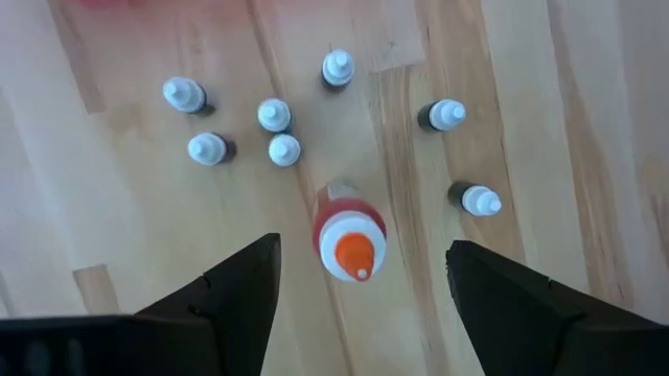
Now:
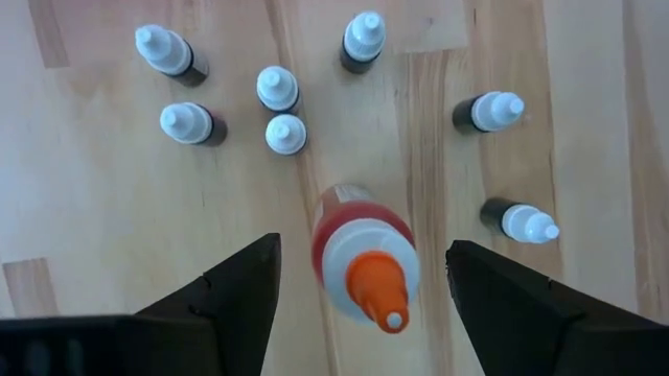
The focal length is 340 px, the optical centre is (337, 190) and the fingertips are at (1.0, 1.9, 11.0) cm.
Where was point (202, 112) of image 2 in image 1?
[218, 139]
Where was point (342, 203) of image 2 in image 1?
[331, 200]
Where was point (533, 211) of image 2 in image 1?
[484, 190]
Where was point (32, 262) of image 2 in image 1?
[96, 268]
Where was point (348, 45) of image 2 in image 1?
[326, 76]
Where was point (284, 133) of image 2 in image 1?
[284, 152]
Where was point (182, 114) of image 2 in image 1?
[205, 144]
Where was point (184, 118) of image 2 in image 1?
[207, 147]
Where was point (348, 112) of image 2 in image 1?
[332, 123]
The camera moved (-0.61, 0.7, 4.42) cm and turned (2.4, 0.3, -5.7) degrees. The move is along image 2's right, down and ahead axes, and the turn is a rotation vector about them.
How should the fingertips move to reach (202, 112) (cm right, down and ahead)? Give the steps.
In image 1: (218, 139)
Lens distortion: small
Without the rotation = (218, 139) rotated by (-2.4, -0.3, 5.7) degrees = (222, 142)
Shift in y = 142 − 112 = 30 px
Pixels from centre = 142 − 190 = -48 px
Depth = (focal length × move down − pixels from centre × move ahead) / shift = (340 × 0.7 − (-48) × 4.42) / 30 = (238 − (-212.16)) / 30 = 450.16 / 30 = 15.0 cm
Right of the camera = (x − centre x) × depth / focal length = (202 − 337) × 15.0 / 340 = -6.0 cm
Down from the camera = (y − centre y) × depth / focal length = (112 − 190) × 15.0 / 340 = -3.4 cm
Offset = (right, down, depth) − fingertips = (-6.0, -3.4, 15.0) − (1.0, 1.9, 11.0) = (-7.0, -5.3, 4.0) cm
Between the fingers? no
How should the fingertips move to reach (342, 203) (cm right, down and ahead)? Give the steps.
In image 1: (331, 200)
Lens distortion: small
Without the rotation = (331, 200) rotated by (-2.4, -0.3, 5.7) degrees = (328, 214)
Shift in x = 328 − 342 = -14 px
Pixels from centre = 328 − 337 = -9 px
Depth = (focal length × move right − pixels from centre × move ahead) / shift = (340 × (-0.61) − (-9) × 4.42) / (-14) = (-207.4 − (-39.78)) / (-14) = -167.62 / (-14) = 12.0 cm
Right of the camera = (x − centre x) × depth / focal length = (342 − 337) × 12.0 / 340 = 0.2 cm
Down from the camera = (y − centre y) × depth / focal length = (203 − 190) × 12.0 / 340 = 0.5 cm
Offset = (right, down, depth) − fingertips = (0.2, 0.5, 12.0) − (1.0, 1.9, 11.0) = (-0.8, -1.4, 1.0) cm
Between the fingers? maybe
